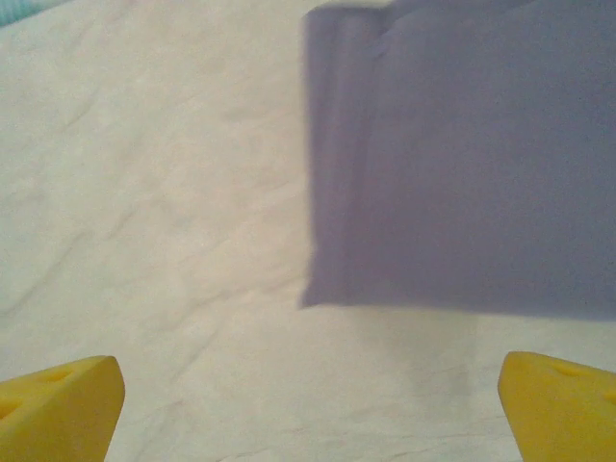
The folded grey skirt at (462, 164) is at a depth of 8 inches.
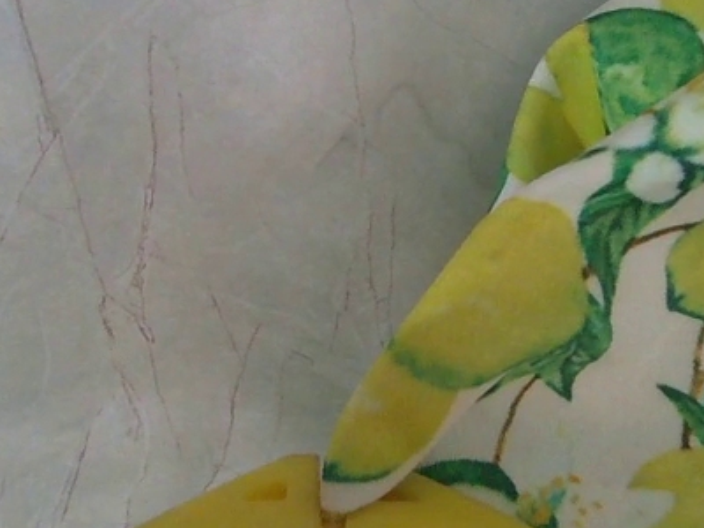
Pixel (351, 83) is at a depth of 4 inches.
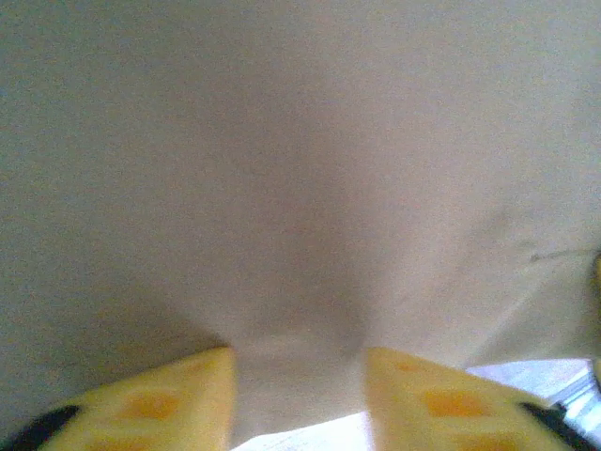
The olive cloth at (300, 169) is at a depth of 3 inches.
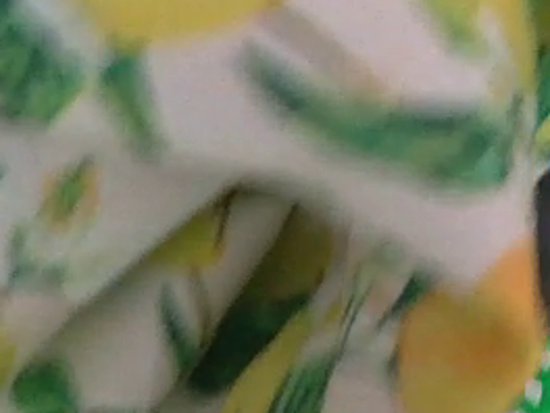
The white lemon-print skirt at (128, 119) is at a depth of 3 inches.
